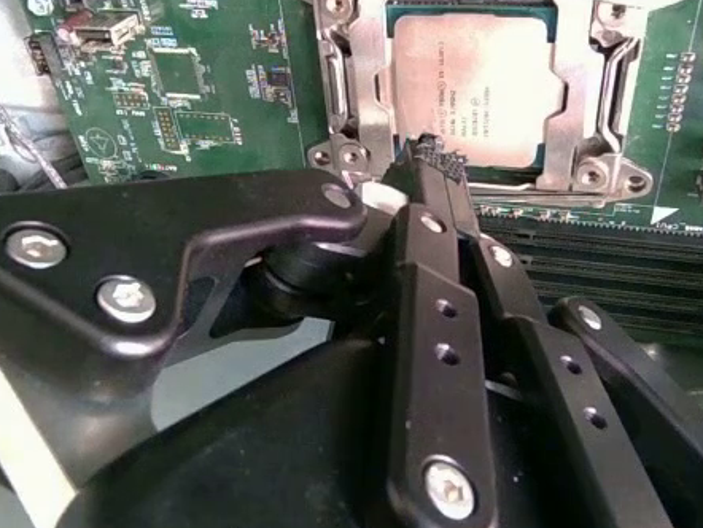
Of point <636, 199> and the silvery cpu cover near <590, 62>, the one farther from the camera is point <636, 199>.
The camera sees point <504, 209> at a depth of 19.2 cm.
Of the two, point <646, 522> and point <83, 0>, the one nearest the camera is point <646, 522>.
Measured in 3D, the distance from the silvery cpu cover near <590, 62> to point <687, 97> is 2.8 cm.
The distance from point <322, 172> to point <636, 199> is 10.5 cm.
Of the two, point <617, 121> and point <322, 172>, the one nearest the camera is point <322, 172>.
